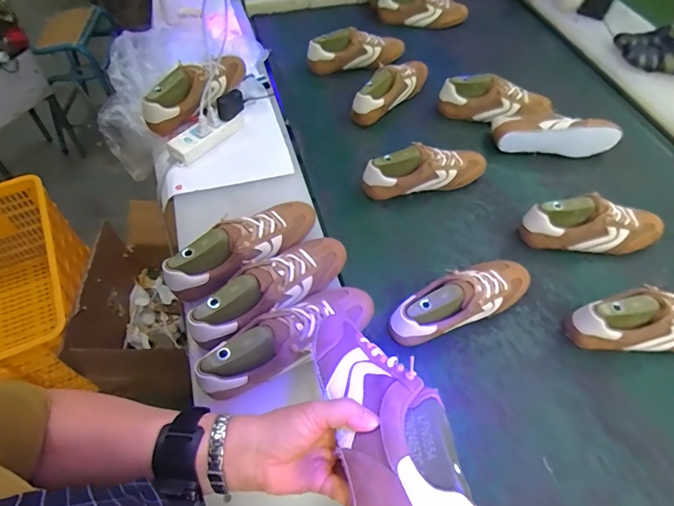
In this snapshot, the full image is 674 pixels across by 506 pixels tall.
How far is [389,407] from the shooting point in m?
0.356

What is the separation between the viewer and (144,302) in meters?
1.437

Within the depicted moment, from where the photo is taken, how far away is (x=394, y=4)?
1.212 meters

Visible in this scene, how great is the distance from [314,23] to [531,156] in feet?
2.386

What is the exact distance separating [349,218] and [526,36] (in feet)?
2.927

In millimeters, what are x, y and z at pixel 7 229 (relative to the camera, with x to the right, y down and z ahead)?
(-1138, -80, 1448)

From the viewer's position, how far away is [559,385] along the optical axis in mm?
654

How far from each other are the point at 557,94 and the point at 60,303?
4.765 ft

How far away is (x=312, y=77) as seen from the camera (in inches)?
43.16

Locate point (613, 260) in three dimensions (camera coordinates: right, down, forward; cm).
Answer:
(50.7, 1.3, 79.8)

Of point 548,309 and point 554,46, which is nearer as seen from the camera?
point 548,309

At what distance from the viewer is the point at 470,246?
0.797 m

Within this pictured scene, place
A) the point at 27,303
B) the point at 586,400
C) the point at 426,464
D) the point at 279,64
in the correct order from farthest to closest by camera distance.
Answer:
the point at 27,303
the point at 279,64
the point at 586,400
the point at 426,464

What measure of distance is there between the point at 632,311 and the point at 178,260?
668 millimetres

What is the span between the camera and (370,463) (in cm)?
32.6

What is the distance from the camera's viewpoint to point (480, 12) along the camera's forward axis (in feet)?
4.260

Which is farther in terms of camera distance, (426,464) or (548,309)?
(548,309)

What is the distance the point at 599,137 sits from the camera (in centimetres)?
91.4

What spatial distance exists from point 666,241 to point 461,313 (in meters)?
0.489

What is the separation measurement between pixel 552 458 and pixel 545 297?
0.261 metres

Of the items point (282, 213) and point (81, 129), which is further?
point (81, 129)

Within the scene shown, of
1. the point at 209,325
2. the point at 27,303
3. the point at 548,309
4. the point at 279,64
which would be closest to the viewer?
the point at 209,325

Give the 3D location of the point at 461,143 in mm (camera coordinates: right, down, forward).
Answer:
(281, -248, 978)
